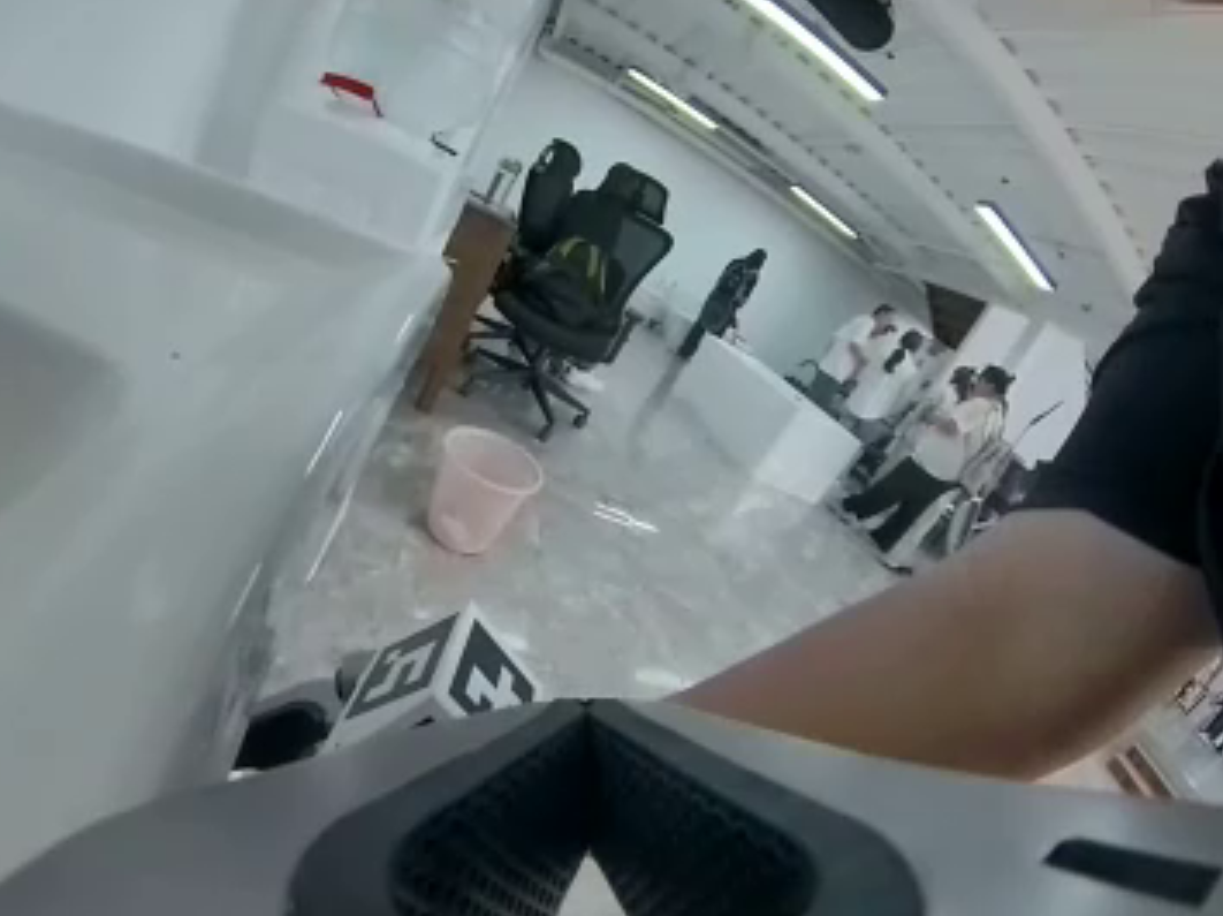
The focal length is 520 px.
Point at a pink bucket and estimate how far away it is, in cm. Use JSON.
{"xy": [481, 485], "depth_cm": 121.2}
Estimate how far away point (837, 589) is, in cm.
258.4
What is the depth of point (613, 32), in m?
4.606
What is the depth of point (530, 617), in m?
1.302
